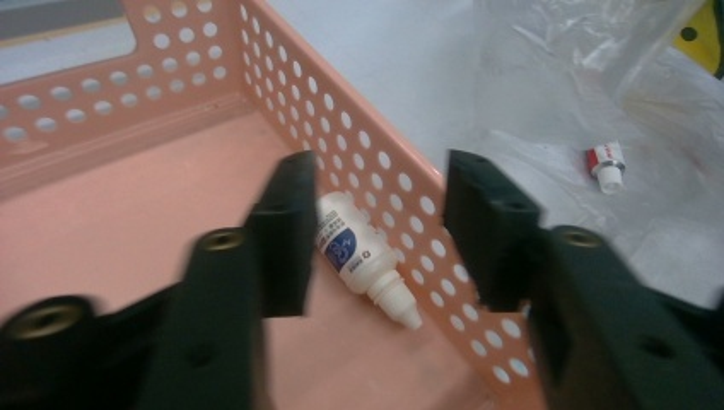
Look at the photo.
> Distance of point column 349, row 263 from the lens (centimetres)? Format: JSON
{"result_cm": 18.9}
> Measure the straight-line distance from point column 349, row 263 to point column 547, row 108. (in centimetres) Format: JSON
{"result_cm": 24.5}
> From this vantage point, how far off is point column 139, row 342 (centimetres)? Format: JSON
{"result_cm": 6.6}
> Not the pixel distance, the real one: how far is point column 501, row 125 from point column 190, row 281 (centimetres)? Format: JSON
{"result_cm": 28.9}
